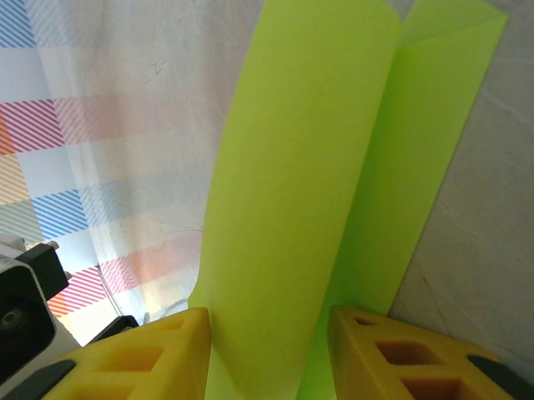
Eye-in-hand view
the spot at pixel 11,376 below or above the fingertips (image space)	Below.
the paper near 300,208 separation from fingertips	3.9 cm.
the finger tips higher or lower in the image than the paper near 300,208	Lower.
